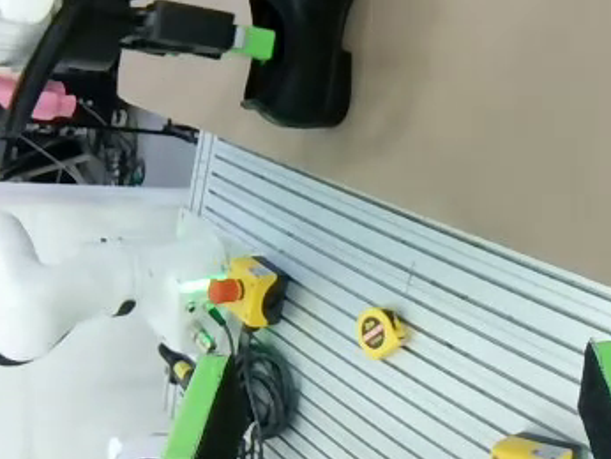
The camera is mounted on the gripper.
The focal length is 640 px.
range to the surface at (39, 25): 39.8 cm.
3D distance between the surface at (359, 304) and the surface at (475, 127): 36.3 cm.
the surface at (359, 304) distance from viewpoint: 81.2 cm.
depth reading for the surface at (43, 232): 191.9 cm.
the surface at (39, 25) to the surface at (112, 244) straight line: 57.5 cm.
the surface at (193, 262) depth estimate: 99.4 cm.
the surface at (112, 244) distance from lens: 94.0 cm.
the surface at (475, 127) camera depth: 50.3 cm.
